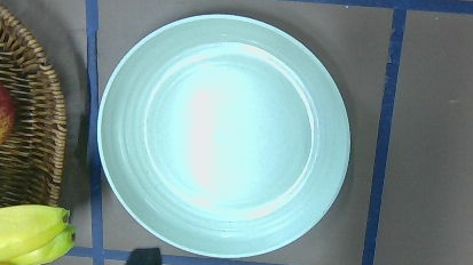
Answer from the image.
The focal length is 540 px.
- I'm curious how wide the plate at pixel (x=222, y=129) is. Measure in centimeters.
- 19.8 cm
